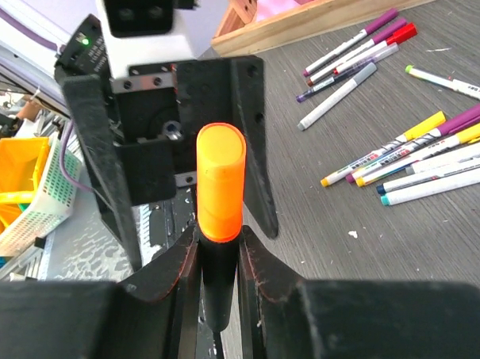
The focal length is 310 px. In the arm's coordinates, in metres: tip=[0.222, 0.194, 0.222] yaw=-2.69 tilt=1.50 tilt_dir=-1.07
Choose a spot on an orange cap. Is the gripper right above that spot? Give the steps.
Orange cap: pixel (220, 142)
Where the gripper would land: (351, 318)
Offset right in the picture ≈ 0.037 m (as if seen from straight overhead; perspective puts the point's pixel left of the landing spot)
Offset up in the picture ≈ -0.004 m
Picture right, in the arm's axes = (cos(yaw), sin(yaw)) = (cos(-2.69), sin(-2.69)) = (-0.900, -0.436)
Picture up, in the arm's axes = (-sin(yaw), cos(yaw)) = (0.436, -0.900)
Move = offset right × picture right + offset up × picture up = 0.037 × (-0.900, -0.436) + (-0.004) × (0.436, -0.900) = (-0.035, -0.013) m
New position = tip + move = (0.222, 0.194) + (-0.035, -0.013) = (0.187, 0.181) m
Length of the move = √((-0.035)² + (-0.013)²) = 0.037 m
Lined up (within 0.02 m)? 0.037 ≥ 0.02, so no
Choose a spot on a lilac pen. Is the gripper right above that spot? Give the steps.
Lilac pen: pixel (391, 13)
Where the gripper would land: (351, 318)
Offset right in the picture ≈ 0.145 m
Offset up in the picture ≈ 0.366 m
Picture right, in the arm's axes = (cos(yaw), sin(yaw)) = (cos(-2.69), sin(-2.69)) = (-0.900, -0.436)
Picture up, in the arm's axes = (-sin(yaw), cos(yaw)) = (0.436, -0.900)
Move = offset right × picture right + offset up × picture up = 0.145 × (-0.900, -0.436) + 0.366 × (0.436, -0.900) = (0.029, -0.393) m
New position = tip + move = (0.222, 0.194) + (0.029, -0.393) = (0.251, -0.199) m
Length of the move = √(0.029² + (-0.393)²) = 0.394 m
Lined up (within 0.02 m)? 0.394 ≥ 0.02, so no
